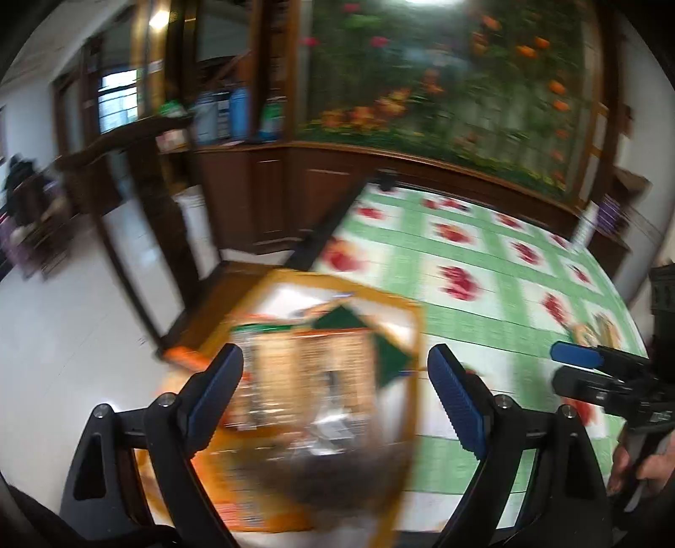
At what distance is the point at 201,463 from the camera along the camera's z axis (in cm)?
11.7

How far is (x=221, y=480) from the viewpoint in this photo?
0.376 ft

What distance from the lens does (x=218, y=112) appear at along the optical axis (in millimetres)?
1263

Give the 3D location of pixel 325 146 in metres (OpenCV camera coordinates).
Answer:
(-0.048, -0.730, 1.300)

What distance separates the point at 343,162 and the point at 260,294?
1.247 m

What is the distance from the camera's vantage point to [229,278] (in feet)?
2.503

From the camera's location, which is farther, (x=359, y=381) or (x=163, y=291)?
(x=163, y=291)

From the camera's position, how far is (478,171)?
118.0 cm

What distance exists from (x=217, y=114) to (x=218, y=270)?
3.818 feet

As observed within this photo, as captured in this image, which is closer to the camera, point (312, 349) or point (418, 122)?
point (312, 349)

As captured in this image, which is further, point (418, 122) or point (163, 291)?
point (163, 291)

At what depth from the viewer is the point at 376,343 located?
22.8 centimetres

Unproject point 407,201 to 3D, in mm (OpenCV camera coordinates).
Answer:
(195, -207, 657)

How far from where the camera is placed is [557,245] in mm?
571

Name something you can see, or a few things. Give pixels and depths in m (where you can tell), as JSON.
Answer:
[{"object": "yellow tray", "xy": [416, 337], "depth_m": 0.265}, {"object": "dark wooden chair", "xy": [139, 202], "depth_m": 0.435}, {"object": "flower mural", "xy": [443, 84], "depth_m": 0.982}, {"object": "green pack", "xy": [390, 354], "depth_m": 0.221}, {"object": "wooden cabinet", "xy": [274, 190], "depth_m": 1.494}, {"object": "clear silvery pack", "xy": [333, 430]}]

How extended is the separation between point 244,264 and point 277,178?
838 mm

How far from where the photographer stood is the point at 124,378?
2.878 ft

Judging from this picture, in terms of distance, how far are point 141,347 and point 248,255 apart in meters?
0.931
